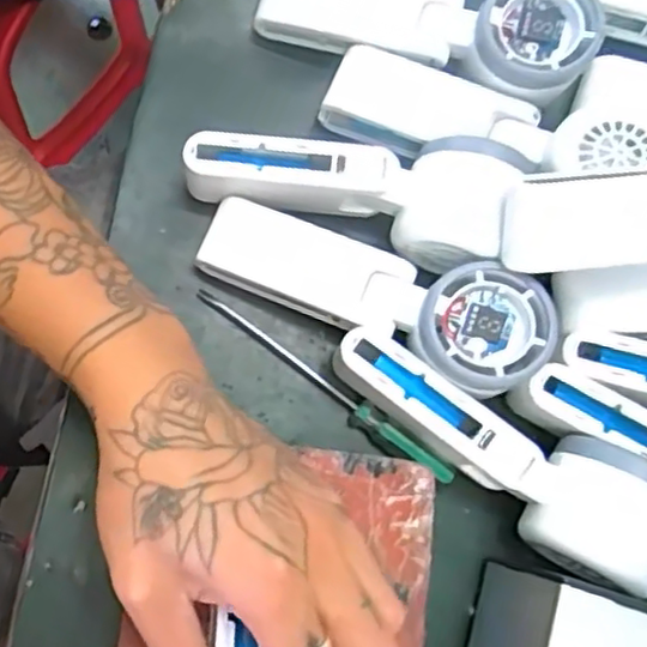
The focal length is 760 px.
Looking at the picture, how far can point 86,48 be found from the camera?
119.4 centimetres

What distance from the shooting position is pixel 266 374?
15.37 inches

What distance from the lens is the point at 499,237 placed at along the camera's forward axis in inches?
14.44

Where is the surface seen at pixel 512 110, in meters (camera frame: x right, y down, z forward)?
(0.090, -0.107, 0.405)

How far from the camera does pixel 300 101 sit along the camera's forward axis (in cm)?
42.1

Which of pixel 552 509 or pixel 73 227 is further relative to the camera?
pixel 552 509

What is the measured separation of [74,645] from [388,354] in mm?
205

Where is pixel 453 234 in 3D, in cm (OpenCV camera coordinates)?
(5.7, -4.2, 37.1)

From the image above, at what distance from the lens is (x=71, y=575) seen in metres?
0.355

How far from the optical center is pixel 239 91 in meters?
0.422

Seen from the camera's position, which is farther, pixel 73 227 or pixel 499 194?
pixel 499 194

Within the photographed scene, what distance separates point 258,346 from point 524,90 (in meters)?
0.183

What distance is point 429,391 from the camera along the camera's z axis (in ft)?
1.202

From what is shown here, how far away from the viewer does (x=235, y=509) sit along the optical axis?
0.265 metres

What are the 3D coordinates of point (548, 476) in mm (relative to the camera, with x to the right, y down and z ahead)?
(97, 69, 373)

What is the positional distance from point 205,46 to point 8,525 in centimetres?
39.7

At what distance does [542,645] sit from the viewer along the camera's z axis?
0.327 metres

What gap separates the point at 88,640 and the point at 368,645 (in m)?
0.153

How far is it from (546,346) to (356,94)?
0.549 feet

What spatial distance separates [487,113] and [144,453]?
0.823 ft
